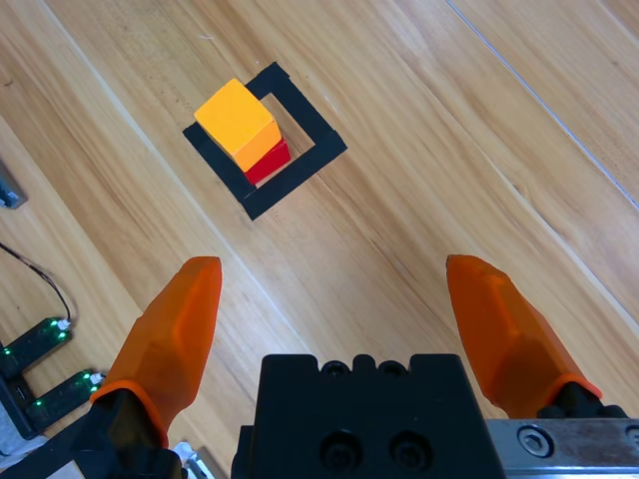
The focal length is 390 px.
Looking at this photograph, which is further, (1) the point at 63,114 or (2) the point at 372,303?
(1) the point at 63,114

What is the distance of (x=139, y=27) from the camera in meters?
0.353

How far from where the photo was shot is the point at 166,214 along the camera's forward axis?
1.094 feet

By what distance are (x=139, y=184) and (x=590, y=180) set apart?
0.383 meters

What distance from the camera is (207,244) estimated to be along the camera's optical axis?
329 millimetres

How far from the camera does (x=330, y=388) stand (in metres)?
0.076

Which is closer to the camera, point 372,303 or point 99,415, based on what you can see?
point 99,415

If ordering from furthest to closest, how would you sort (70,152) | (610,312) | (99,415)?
(70,152)
(610,312)
(99,415)

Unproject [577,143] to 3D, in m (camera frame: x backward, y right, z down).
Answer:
(-0.329, 0.220, -0.089)

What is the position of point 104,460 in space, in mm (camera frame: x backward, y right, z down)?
(-73, -41, 40)

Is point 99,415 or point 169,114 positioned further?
point 169,114

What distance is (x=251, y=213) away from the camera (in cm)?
33.1

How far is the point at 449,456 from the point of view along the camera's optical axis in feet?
0.209

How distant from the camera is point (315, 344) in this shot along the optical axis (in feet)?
1.044

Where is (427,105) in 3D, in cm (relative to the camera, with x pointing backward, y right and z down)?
(-33.7, 9.4, -12.3)

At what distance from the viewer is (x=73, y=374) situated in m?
0.311

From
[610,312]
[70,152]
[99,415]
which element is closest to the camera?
[99,415]

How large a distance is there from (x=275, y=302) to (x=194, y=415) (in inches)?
4.40

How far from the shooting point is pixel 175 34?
0.351 m

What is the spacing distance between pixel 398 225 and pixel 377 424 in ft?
0.880

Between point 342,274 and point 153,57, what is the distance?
0.848ft

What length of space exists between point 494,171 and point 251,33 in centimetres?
24.6

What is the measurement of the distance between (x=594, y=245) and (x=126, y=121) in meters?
0.413
